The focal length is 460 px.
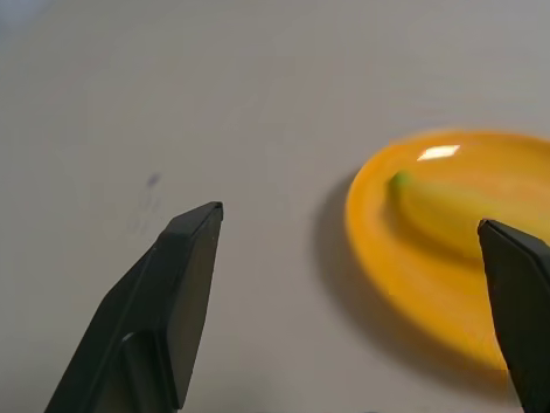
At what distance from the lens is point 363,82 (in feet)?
1.256

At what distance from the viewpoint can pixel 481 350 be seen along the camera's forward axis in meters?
0.183

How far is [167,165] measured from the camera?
310mm

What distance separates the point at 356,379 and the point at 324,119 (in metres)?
0.206

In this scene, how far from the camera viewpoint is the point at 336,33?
46.2 cm

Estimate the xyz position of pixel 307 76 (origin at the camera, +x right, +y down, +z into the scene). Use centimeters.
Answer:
(2.8, -11.2, 39.6)

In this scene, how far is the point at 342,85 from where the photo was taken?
38.0 cm

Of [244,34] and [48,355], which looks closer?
[48,355]

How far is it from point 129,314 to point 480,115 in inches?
12.57

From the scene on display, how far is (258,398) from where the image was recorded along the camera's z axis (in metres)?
0.185

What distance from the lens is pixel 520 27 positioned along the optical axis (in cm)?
44.7

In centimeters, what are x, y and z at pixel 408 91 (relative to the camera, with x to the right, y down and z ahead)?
(10.8, -9.3, 36.6)

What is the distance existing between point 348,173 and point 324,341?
0.123 m

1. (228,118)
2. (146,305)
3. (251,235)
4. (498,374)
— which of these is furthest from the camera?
(228,118)

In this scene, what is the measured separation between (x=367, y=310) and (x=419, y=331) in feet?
0.083

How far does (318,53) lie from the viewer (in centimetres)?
43.1

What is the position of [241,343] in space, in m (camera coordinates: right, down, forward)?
(-0.015, 0.060, 0.205)

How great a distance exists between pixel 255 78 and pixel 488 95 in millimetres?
193

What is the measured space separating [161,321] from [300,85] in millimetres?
327

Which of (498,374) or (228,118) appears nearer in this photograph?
(498,374)

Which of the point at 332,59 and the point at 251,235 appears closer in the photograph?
the point at 251,235

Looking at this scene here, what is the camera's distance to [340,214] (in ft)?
0.868

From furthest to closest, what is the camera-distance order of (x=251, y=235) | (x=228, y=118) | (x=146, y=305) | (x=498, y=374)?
(x=228, y=118) → (x=251, y=235) → (x=498, y=374) → (x=146, y=305)
